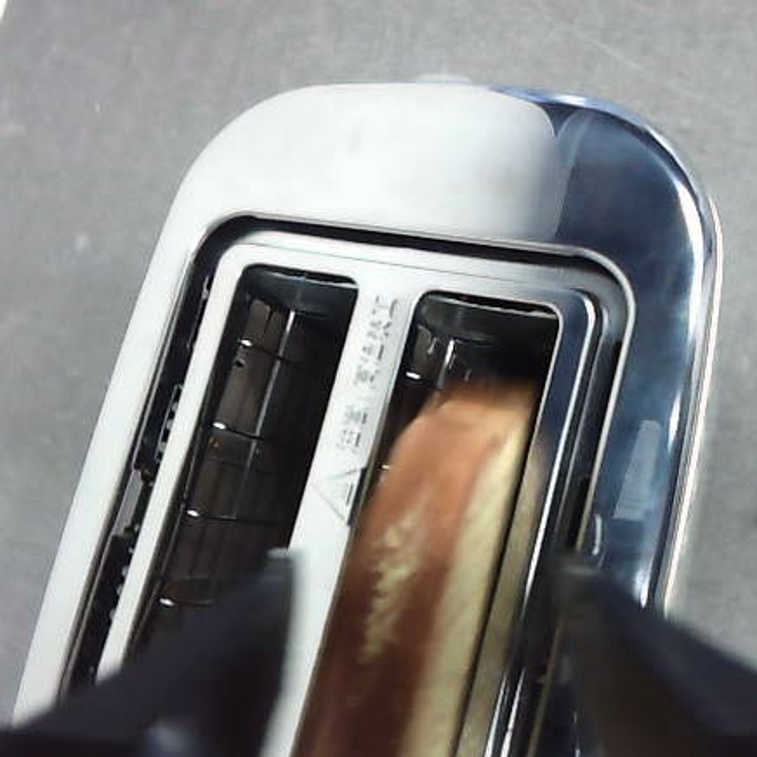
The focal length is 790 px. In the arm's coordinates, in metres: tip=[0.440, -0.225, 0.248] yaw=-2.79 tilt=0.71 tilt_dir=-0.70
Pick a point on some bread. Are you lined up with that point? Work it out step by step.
Bread: pixel (388, 695)
Where the gripper would land if it went straight down: (511, 584)
Gap right in the picture ~ -0.030 m
Gap up in the picture ~ -0.024 m
Picture right, in the arm's axes = (cos(yaw), sin(yaw)) = (cos(-2.79), sin(-2.79)) = (-0.939, -0.344)
Picture up, in the arm's axes = (-sin(yaw), cos(yaw)) = (0.344, -0.939)
Move = gap right * picture right + gap up * picture up = -0.030 * (-0.939, -0.344) + (-0.024) * (0.344, -0.939) = (0.020, 0.033) m
Goal = tip + move = (0.440, -0.225) + (0.020, 0.033) = (0.460, -0.192) m
Distance to move = sqrt(0.020**2 + 0.033**2) = 0.039 m
Lined up (within 0.02 m)? 0.039 >= 0.02, so no
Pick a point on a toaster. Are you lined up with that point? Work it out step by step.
Toaster: pixel (375, 247)
Where the gripper would land if it went straight down: (511, 584)
Gap right in the picture ~ -0.034 m
Gap up in the picture ~ 0.088 m
Picture right, in the arm's axes = (cos(yaw), sin(yaw)) = (cos(-2.79), sin(-2.79)) = (-0.939, -0.344)
Picture up, in the arm's axes = (-sin(yaw), cos(yaw)) = (0.344, -0.939)
Move = gap right * picture right + gap up * picture up = -0.034 * (-0.939, -0.344) + 0.088 * (0.344, -0.939) = (0.062, -0.071) m
Goal = tip + move = (0.440, -0.225) + (0.062, -0.071) = (0.502, -0.296) m
Distance to move = sqrt(0.062**2 + (-0.071)**2) = 0.094 m
Lined up (within 0.02 m)? 0.094 >= 0.02, so no
